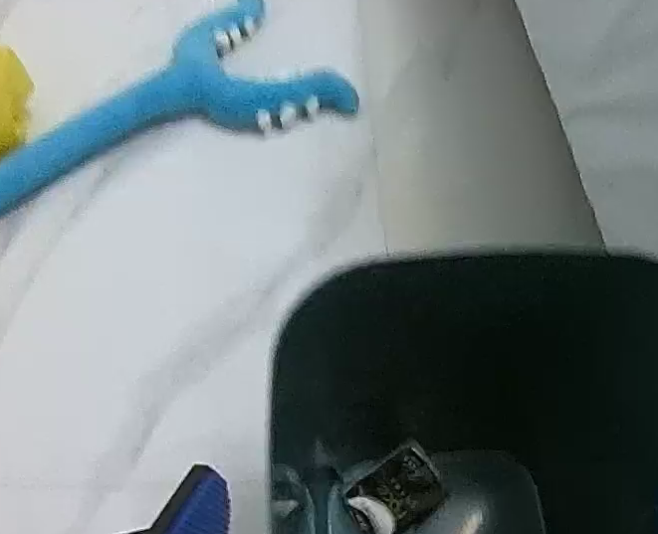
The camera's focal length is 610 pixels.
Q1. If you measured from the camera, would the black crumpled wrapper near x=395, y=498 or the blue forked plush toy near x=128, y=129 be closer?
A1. black crumpled wrapper

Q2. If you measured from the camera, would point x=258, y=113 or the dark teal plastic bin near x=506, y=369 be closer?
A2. dark teal plastic bin near x=506, y=369

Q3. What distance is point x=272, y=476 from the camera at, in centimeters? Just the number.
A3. 21.9

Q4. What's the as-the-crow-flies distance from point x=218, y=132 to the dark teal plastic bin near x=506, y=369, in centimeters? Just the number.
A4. 46.4

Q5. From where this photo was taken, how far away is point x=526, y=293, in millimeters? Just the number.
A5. 304

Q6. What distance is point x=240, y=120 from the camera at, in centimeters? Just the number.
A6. 69.2

